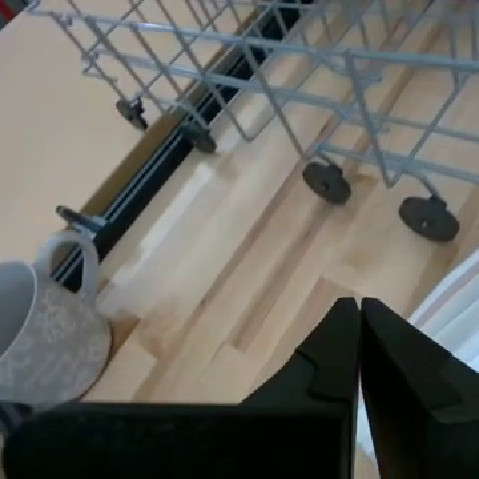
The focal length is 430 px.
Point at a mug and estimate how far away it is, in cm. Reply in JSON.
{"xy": [17, 343], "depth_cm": 29.5}
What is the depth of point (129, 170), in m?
0.533
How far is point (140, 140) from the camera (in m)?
0.539
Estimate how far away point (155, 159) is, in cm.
47.9
